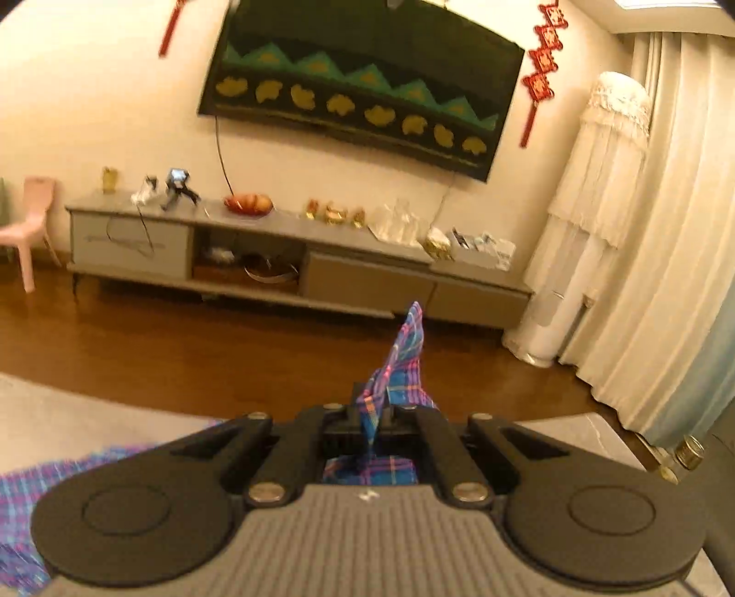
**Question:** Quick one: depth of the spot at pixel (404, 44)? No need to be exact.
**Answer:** Approximately 1.1 metres.

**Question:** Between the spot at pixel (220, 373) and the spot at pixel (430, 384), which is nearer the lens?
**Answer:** The spot at pixel (220, 373).

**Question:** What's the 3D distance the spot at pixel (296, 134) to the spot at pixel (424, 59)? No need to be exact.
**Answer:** Approximately 0.7 metres.

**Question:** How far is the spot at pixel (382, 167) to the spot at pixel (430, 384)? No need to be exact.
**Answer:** Approximately 1.0 metres.

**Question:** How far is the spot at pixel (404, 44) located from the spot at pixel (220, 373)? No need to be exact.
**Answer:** Approximately 1.5 metres.

